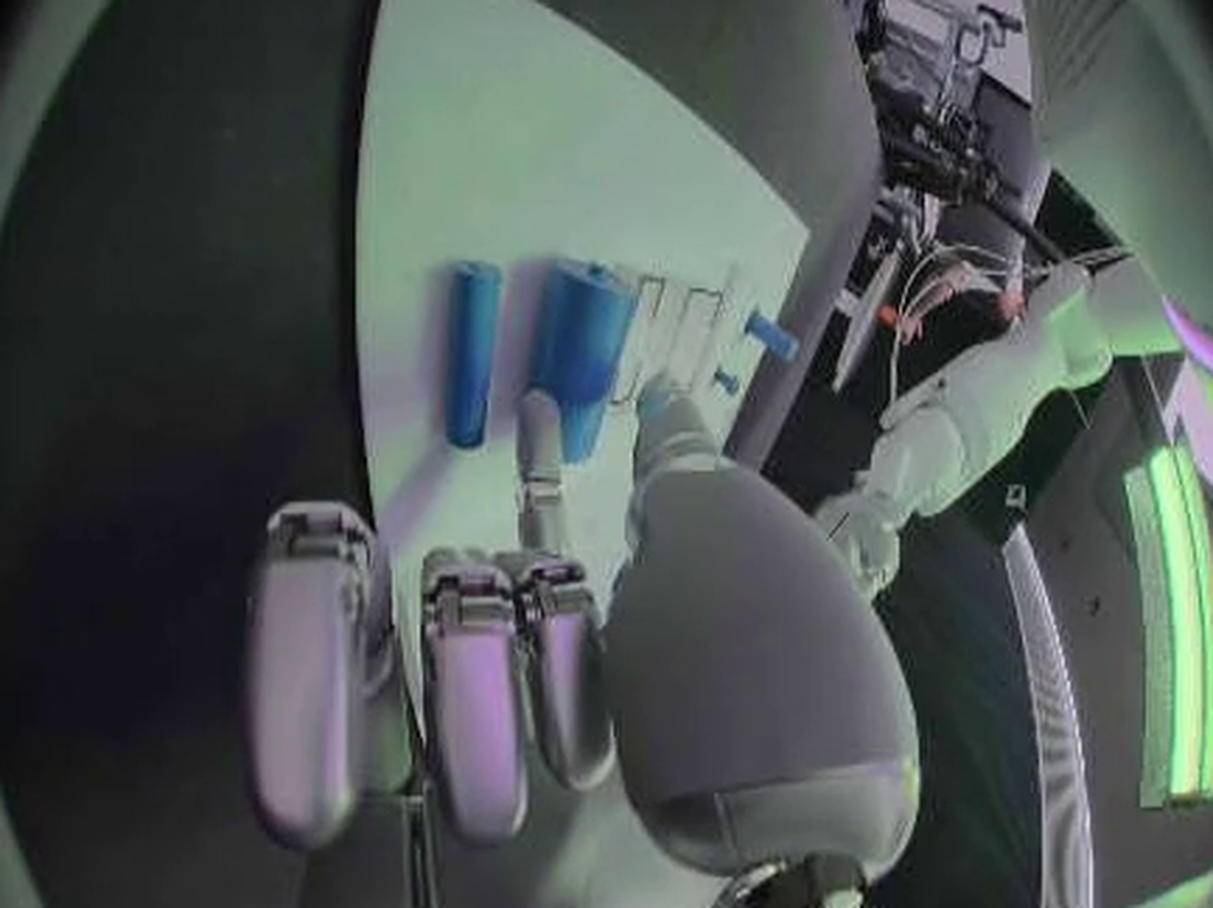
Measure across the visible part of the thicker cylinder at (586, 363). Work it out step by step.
Real size ≈ 3.1 cm
Edge pixels: (534, 349), (618, 373)
Size in pixels = sqrt((618 - 534)^2 + (373 - 349)^2) = 87 px
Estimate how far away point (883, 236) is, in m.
1.136
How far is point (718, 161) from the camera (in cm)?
16.7
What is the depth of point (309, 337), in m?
0.081
